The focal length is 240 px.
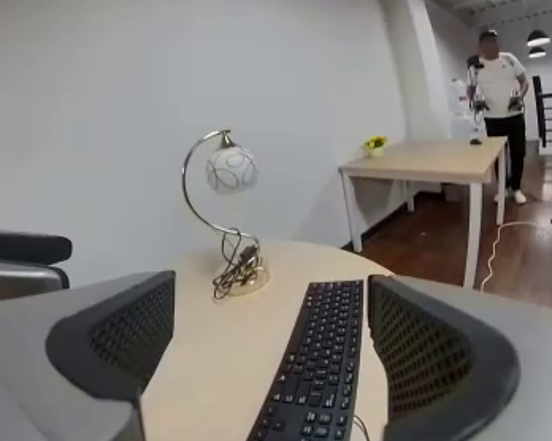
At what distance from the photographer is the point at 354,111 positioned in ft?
5.790

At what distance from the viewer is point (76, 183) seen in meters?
0.900

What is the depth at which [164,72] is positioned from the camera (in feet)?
3.132

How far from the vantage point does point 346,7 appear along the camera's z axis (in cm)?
145.8

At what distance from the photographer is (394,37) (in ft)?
6.234

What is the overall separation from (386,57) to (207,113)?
195.5 cm

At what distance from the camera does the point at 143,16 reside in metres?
0.798

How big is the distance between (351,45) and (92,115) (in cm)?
194.8

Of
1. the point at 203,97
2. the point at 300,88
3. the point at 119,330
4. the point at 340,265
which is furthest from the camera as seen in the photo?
the point at 300,88

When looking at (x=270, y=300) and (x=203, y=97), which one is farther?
(x=203, y=97)

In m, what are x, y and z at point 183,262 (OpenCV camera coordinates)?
(-0.322, 0.157, 0.834)

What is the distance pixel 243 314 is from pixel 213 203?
0.851 meters

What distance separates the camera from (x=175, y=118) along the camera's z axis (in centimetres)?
106.0

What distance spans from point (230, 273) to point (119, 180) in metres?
0.777

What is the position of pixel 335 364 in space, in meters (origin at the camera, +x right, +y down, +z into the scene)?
(0.094, 0.238, 0.381)

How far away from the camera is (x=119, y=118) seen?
0.918 m

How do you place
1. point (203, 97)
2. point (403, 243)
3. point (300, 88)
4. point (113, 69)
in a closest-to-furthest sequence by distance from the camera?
point (113, 69), point (203, 97), point (300, 88), point (403, 243)

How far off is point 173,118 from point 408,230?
222.6 centimetres

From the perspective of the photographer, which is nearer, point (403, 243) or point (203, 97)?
point (203, 97)

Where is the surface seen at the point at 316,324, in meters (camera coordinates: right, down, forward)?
(0.077, 0.204, 0.471)

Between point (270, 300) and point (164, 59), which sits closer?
point (270, 300)

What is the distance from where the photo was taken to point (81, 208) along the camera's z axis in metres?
0.944

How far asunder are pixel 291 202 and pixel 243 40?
3.543 feet
